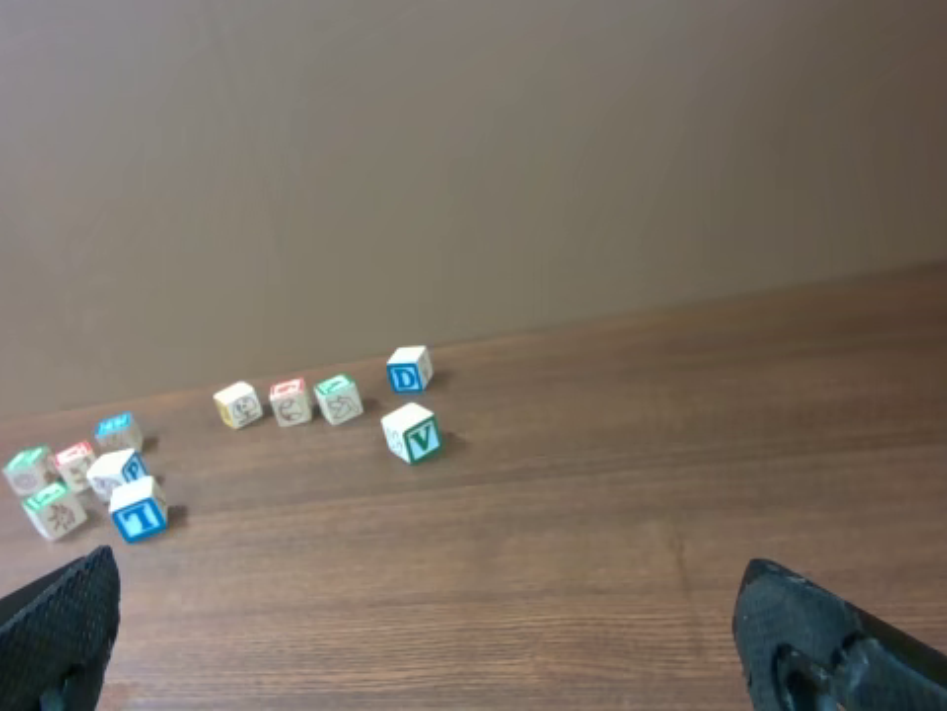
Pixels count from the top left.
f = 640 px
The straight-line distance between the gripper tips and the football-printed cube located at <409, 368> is 440 millimeters.
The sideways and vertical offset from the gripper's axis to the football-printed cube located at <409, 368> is 19 millimeters to the left and 162 millimeters down.
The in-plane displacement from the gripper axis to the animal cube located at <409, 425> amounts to 15 millimeters to the left and 157 millimeters down.
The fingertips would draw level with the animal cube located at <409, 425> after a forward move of 309 millimeters.
